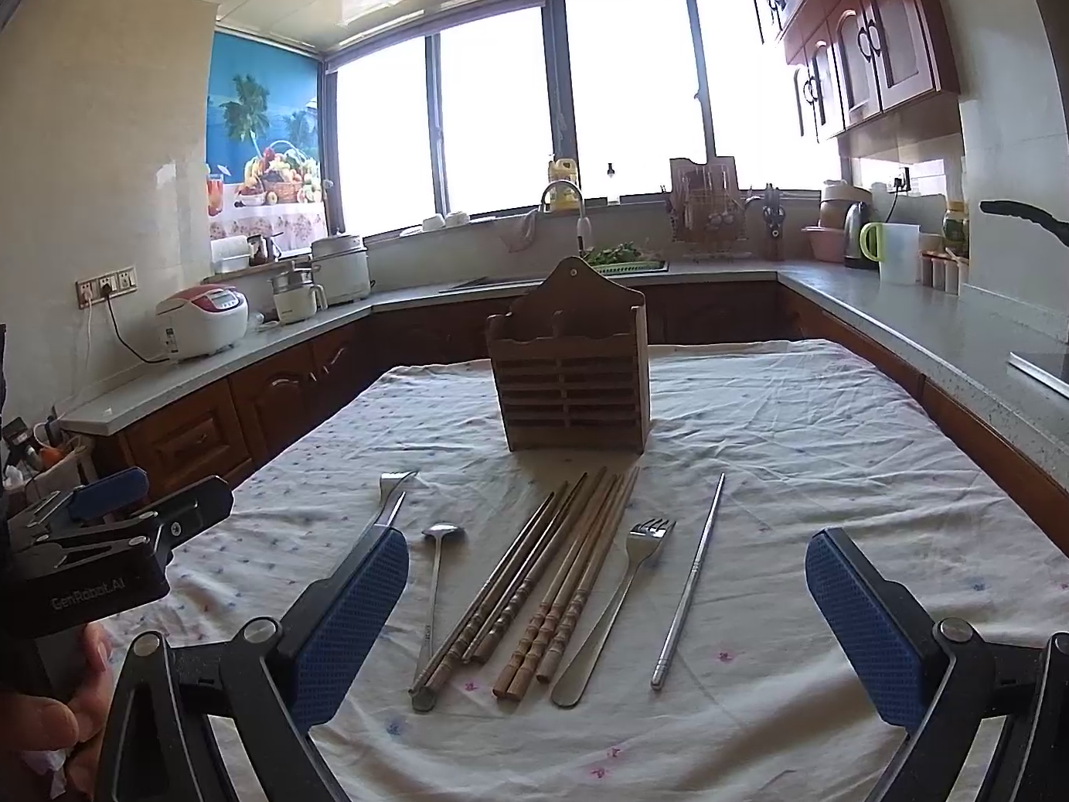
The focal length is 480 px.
- In terms of distance to the camera, which is greater: the cloth @ column 760, row 745 or the spoon @ column 438, row 531? Reply in plain English.
- Between the cloth @ column 760, row 745 and the spoon @ column 438, row 531, the one lying at greater depth is the spoon.
- Before I do anything, I need to know how wide the wooden holder @ column 566, row 350 is. [centimeters] Reply in plain English.
- Width-wise, the wooden holder @ column 566, row 350 comes in at 15.0 centimetres.
- At what distance from the camera does the rice cooker @ column 202, row 319 appear (centimeters)? Reply in plain English.
- In this image, the depth of the rice cooker @ column 202, row 319 is roughly 99.7 centimetres.
- In three-dimensional space, how far apart are the wooden holder @ column 566, row 350 and the cloth @ column 760, row 745 (centimeters)? Reply in plain English.
- The segment joining the wooden holder @ column 566, row 350 and the cloth @ column 760, row 745 has a length of 35.3 centimetres.
